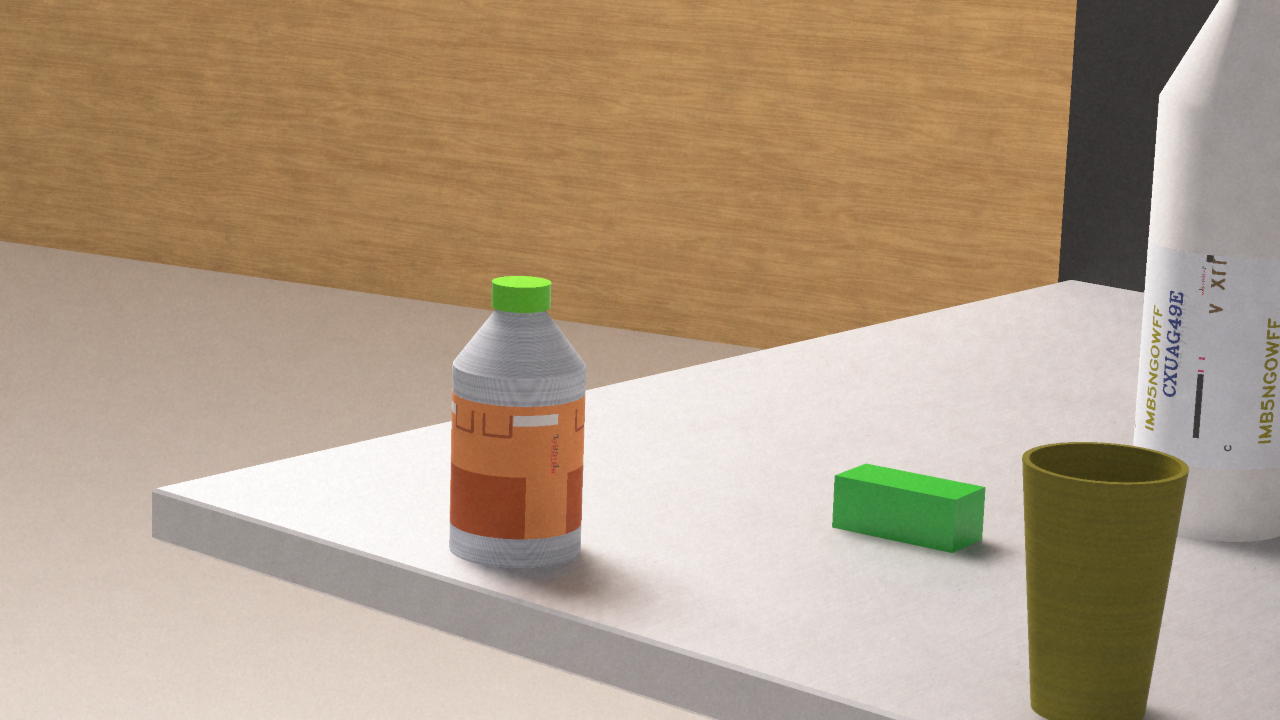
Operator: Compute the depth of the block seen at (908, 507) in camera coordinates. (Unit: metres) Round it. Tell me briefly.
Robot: I'd estimate 1.5 meters.
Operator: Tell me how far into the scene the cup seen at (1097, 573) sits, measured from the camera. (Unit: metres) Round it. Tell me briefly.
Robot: Estimated at 1.2 meters.
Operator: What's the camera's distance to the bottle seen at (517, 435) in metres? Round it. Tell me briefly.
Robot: About 1.4 meters.
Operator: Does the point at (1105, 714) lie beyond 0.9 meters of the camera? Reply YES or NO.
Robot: YES.
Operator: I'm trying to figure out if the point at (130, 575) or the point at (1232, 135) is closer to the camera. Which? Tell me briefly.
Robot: The point at (1232, 135) is closest.
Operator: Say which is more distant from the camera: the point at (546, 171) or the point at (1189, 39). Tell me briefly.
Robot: Farther: the point at (546, 171)
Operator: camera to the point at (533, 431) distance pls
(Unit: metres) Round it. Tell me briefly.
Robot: It's roughly 1.4 meters from the lens.
